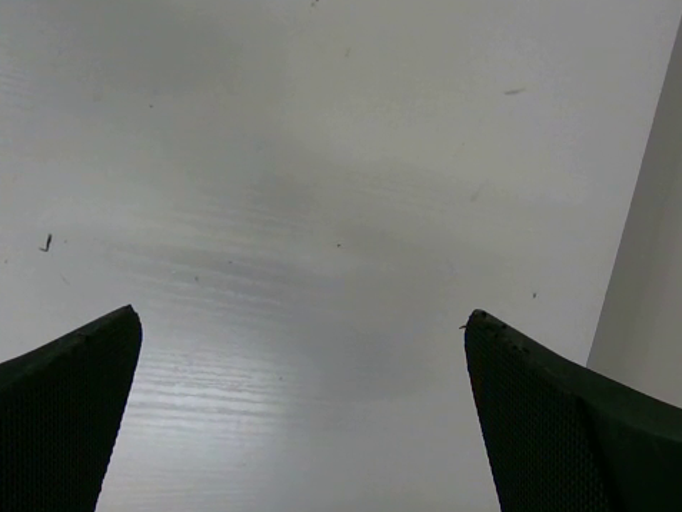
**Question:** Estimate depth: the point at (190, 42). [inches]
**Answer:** 8.8 inches

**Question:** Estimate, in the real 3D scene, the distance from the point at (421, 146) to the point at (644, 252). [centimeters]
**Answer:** 18.2 centimeters

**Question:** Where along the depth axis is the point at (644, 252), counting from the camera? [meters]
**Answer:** 0.362 meters

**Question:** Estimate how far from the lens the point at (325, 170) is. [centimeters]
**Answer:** 25.9 centimeters

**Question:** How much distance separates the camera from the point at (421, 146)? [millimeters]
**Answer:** 279 millimeters

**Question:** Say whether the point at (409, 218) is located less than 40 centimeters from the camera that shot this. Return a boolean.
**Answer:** true

